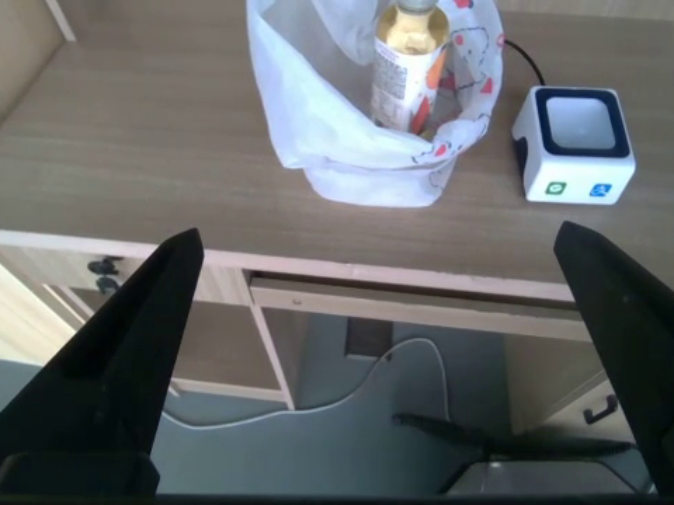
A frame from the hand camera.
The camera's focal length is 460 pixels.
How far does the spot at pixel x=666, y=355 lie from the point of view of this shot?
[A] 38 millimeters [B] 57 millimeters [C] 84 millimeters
[C]
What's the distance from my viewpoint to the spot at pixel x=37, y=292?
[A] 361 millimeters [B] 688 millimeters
[B]
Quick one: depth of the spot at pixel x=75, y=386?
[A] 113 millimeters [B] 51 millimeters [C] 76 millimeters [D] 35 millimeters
[C]
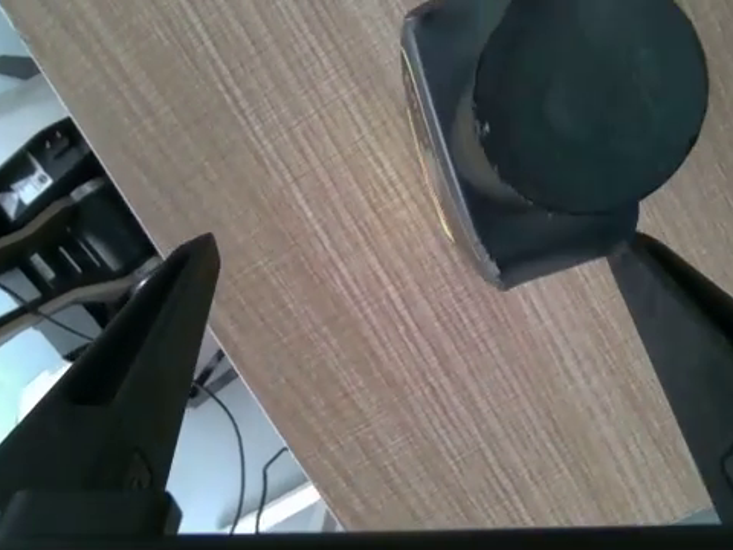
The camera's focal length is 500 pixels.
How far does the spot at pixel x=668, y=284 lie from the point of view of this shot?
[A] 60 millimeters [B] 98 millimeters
[B]
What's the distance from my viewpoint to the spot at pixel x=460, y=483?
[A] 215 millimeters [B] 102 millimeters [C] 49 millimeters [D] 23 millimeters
[A]
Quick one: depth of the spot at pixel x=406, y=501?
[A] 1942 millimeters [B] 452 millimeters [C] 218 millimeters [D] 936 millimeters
[C]
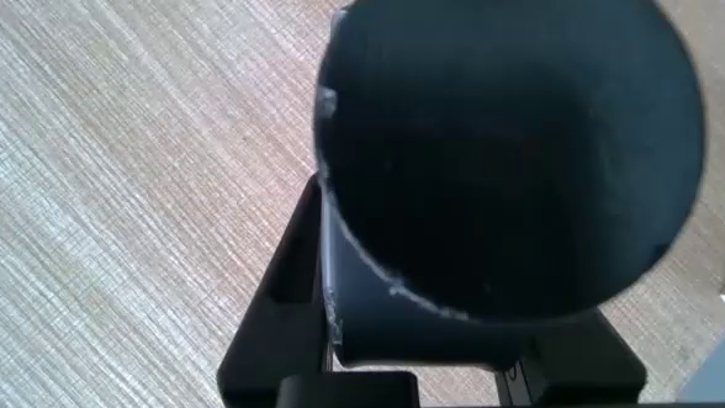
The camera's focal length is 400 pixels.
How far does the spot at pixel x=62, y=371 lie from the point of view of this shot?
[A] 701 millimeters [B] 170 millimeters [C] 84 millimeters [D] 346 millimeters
[B]
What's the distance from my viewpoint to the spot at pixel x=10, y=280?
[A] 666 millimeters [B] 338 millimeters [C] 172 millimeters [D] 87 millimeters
[C]
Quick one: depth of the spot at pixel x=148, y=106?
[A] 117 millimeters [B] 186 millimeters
[B]
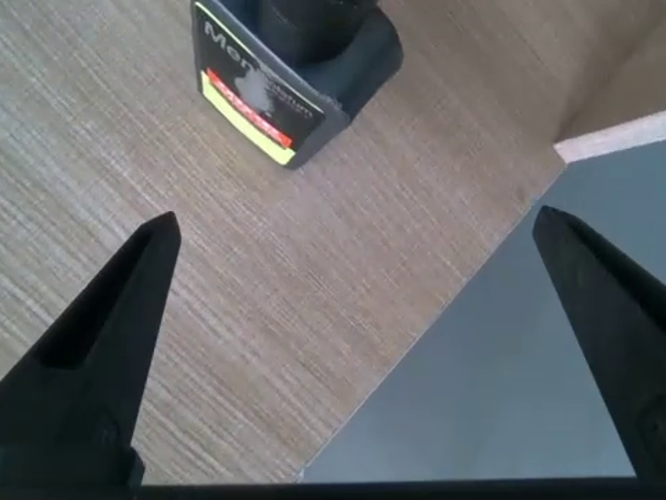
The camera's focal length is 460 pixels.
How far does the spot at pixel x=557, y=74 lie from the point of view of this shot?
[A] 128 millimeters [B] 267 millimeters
[B]
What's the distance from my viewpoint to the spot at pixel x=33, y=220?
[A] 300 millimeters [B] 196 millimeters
[B]
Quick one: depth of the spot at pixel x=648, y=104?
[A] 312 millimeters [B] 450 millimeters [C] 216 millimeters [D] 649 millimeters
[C]
